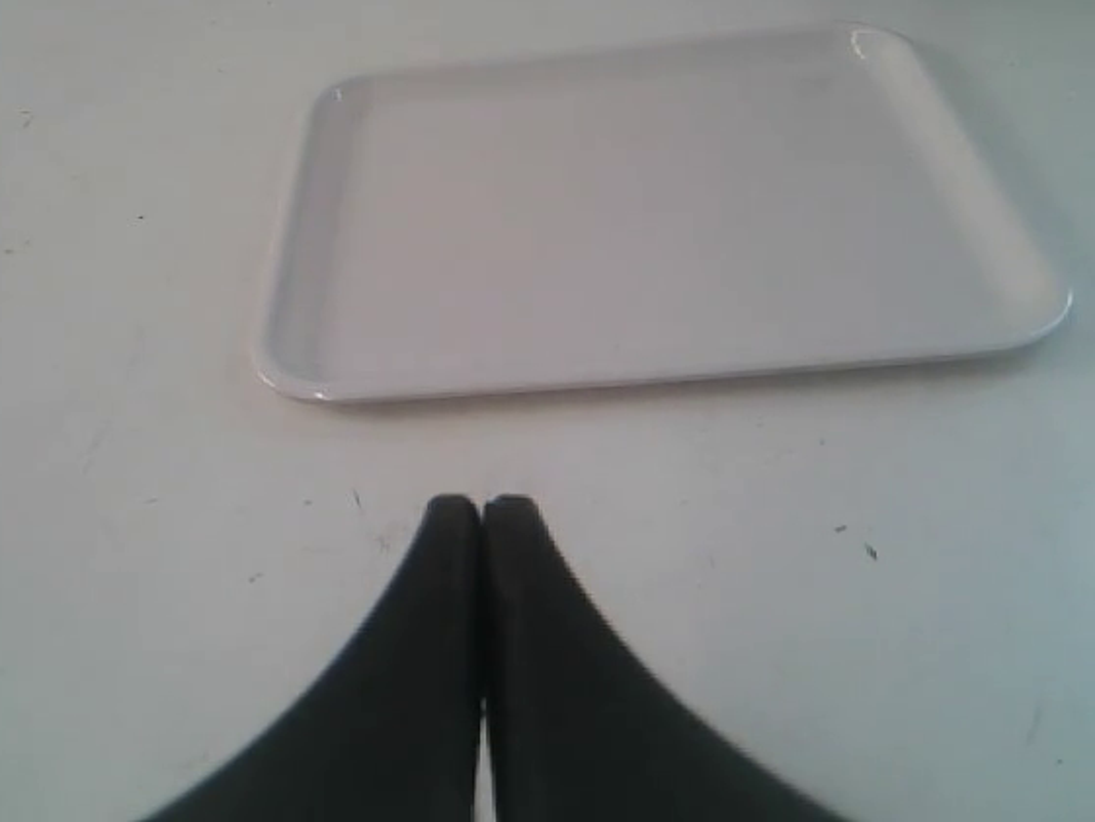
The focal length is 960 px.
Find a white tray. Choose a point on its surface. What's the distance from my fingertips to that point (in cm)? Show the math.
Where the fingertips would meet: pixel (480, 566), depth ≈ 12.0 cm
White tray: pixel (736, 205), depth ≈ 35.2 cm
Ahead = object depth - fingertip depth = 35.2 - 12.0 = 23.2 cm
Right of the fingertips ≈ 9.7 cm
Down from the fingertips ≈ -7.0 cm
Distance = sqrt(ahead^2 + right^2 + down^2) = sqrt(23.2^2 + 9.7^2 + (-7.0)^2) = 26.1 cm
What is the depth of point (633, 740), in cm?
6.8
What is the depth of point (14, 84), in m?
0.484
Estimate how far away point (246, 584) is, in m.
0.258
